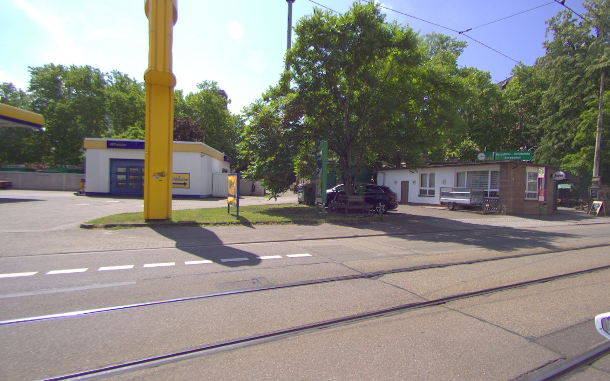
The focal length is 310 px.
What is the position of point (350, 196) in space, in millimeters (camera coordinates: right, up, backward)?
(2155, -189, -15633)

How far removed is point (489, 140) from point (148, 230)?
170 feet

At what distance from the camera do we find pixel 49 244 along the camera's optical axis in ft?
24.3

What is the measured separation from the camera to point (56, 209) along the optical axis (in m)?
13.8

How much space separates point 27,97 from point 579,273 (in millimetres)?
63704

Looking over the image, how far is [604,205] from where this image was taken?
25.3 meters

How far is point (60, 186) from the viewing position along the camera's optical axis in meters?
37.3

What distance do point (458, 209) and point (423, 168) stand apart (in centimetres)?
603

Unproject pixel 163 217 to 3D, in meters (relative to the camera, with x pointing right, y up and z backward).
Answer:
(-4.99, -0.81, -10.86)

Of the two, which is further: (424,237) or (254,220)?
(254,220)

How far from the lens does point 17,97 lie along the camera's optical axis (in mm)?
47702

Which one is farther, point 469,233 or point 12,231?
point 469,233

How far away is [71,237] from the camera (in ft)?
27.1

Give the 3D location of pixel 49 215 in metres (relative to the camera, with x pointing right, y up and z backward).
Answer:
(-9.92, -0.84, -12.01)

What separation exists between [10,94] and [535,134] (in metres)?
79.2

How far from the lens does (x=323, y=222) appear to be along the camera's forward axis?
12.5 metres

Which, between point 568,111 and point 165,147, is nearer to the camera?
point 165,147

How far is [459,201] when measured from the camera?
71.8ft

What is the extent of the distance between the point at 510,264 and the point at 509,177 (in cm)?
1714

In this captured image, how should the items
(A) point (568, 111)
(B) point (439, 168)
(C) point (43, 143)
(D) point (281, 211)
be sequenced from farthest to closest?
(C) point (43, 143), (A) point (568, 111), (B) point (439, 168), (D) point (281, 211)

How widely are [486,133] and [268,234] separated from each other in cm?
5026

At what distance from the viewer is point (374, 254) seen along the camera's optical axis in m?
7.14

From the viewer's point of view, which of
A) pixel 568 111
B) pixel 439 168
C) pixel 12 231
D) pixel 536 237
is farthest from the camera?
pixel 568 111
